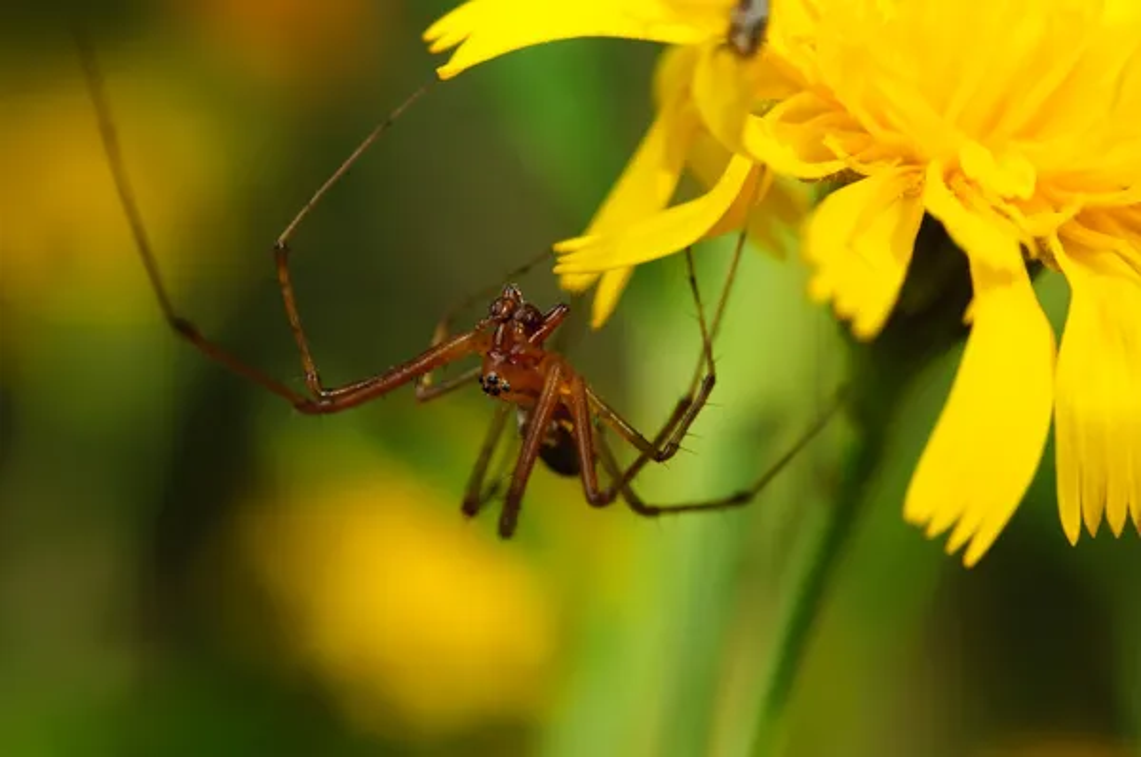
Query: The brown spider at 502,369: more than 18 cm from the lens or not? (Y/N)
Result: N.
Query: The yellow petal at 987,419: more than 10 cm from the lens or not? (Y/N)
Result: N.
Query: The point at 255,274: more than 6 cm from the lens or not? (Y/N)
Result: Y.
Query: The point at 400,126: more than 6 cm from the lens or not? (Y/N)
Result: Y.
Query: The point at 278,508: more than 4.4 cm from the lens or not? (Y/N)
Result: Y.
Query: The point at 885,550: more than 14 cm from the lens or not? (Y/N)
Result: N.
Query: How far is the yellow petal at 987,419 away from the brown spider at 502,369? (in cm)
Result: 2.3
